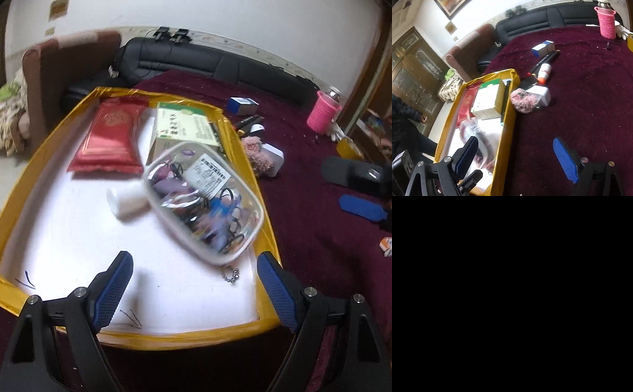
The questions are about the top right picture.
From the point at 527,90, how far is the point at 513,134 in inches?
3.84

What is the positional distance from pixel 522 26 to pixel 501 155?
1519 millimetres

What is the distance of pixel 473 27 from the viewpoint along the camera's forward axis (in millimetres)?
1667

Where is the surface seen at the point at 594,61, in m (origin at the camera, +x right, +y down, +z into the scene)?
(0.242, -0.117, 0.232)

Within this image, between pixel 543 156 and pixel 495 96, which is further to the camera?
pixel 495 96

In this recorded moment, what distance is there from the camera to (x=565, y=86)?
0.760 ft

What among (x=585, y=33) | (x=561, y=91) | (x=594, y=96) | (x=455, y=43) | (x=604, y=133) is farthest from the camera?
(x=455, y=43)

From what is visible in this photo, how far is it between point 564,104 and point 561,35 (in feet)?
1.28

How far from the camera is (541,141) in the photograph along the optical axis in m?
0.18

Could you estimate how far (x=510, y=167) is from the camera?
0.17 m

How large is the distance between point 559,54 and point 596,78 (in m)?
0.16

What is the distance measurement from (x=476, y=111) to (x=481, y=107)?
17 millimetres

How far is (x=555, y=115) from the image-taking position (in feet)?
0.66

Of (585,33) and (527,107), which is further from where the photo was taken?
(585,33)

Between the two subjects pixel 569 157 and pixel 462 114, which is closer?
pixel 569 157

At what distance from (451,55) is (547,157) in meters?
1.34

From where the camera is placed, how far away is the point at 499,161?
156mm

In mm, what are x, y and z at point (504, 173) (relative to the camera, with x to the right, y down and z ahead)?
(-16, 139, 161)

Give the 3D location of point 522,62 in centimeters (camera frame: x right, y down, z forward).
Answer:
(3.8, -13.5, 38.5)

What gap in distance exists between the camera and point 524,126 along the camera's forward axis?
8.62 inches

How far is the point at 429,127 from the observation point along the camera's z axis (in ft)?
7.09

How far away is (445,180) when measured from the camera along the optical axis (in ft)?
0.14

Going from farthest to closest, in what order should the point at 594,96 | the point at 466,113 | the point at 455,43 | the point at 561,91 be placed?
the point at 455,43 > the point at 466,113 > the point at 561,91 > the point at 594,96
